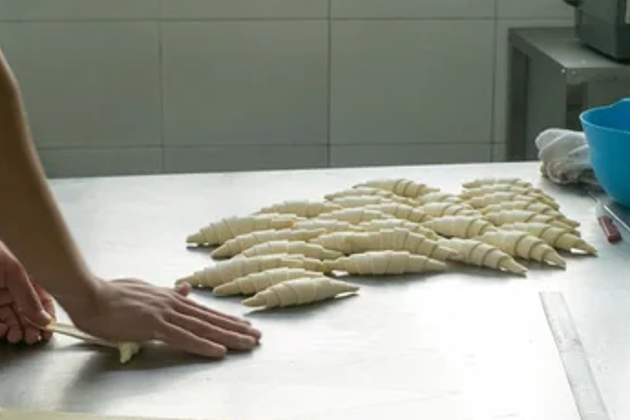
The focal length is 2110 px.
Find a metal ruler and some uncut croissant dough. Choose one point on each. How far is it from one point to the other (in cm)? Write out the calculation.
Metal ruler: pixel (596, 419), depth ≈ 202.7 cm
Uncut croissant dough: pixel (249, 267), depth ≈ 237.7 cm
Offset across the image ≈ 38.0 cm
Depth offset = 237.7 - 202.7 = 35.0 cm
Distance = sqrt(offset across the image^2 + depth offset^2) = sqrt(38.0^2 + 35.0^2) = 51.7 cm
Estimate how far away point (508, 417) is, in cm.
205.0
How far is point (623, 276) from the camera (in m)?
2.407
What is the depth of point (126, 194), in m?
2.743
